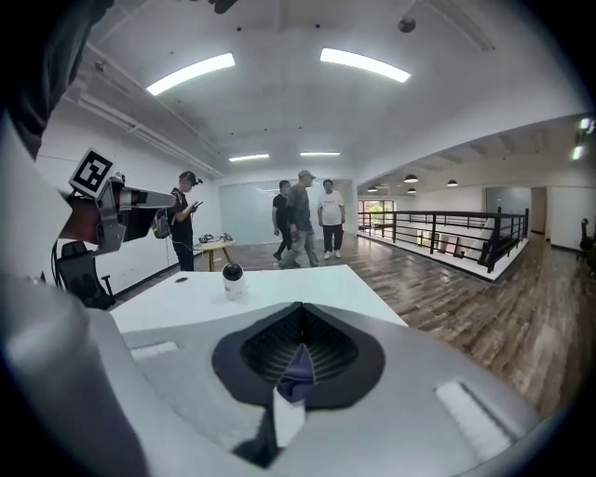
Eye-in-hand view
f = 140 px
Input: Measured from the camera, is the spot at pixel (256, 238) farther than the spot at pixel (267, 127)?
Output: yes
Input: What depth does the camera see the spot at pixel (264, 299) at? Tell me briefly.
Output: Depth: 0.39m.
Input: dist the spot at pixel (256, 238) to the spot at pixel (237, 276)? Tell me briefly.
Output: About 4.31m apart.
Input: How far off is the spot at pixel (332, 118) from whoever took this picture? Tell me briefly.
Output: The depth is 2.82m.
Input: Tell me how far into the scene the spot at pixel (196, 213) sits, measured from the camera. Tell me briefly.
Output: I'd estimate 3.24m.
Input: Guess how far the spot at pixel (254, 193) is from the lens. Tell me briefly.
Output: Close to 4.31m.
